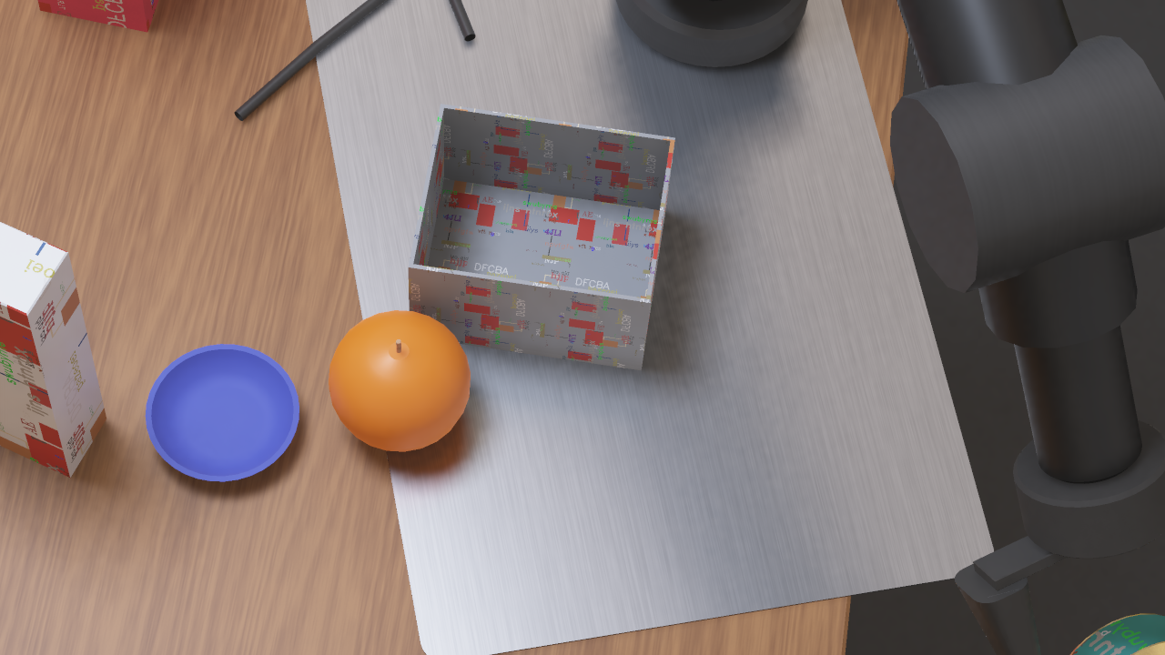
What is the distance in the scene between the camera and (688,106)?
162.7 centimetres

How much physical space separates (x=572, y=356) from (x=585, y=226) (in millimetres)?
80

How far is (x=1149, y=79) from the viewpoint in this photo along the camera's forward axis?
1189 millimetres

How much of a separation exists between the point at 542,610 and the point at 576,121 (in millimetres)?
289

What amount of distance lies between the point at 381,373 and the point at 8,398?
0.600 ft

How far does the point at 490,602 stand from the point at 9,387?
0.854ft

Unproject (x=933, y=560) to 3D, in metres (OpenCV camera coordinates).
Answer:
(0.178, 0.119, 1.506)

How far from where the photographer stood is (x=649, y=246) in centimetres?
158.1

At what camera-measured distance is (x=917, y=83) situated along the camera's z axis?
94.65 inches

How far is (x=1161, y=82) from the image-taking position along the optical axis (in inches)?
95.05

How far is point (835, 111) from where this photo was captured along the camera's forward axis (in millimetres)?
1629

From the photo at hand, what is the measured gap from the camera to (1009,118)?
1177 millimetres

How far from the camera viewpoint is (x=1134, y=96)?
3.886ft

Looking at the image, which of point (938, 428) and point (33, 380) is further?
point (938, 428)

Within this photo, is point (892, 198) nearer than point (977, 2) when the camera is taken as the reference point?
No

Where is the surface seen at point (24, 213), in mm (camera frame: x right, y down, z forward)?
(-298, -61, 1580)

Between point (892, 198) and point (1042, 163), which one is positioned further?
point (892, 198)
